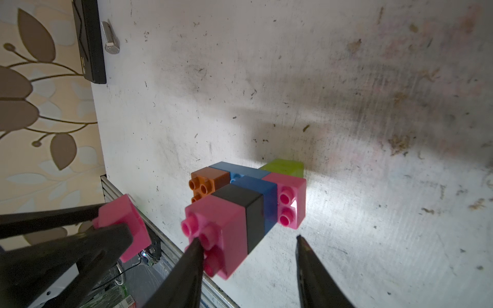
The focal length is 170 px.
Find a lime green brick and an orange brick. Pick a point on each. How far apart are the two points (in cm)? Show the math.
Lime green brick: pixel (280, 166), depth: about 17.3 cm
Orange brick: pixel (209, 179), depth: about 15.5 cm
Gap in the image plane: about 6.7 cm
Depth gap = 17.3 - 15.5 = 1.8 cm
Straight-line distance = sqrt(gap in the image plane^2 + depth gap^2) = sqrt(6.7^2 + 1.8^2) = 6.9 cm
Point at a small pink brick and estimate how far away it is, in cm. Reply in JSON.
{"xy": [117, 212], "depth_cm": 13.7}
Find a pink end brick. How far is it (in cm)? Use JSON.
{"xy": [291, 185], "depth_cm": 13.7}
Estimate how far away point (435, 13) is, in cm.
10.7
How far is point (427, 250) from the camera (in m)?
0.131
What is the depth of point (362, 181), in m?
0.147
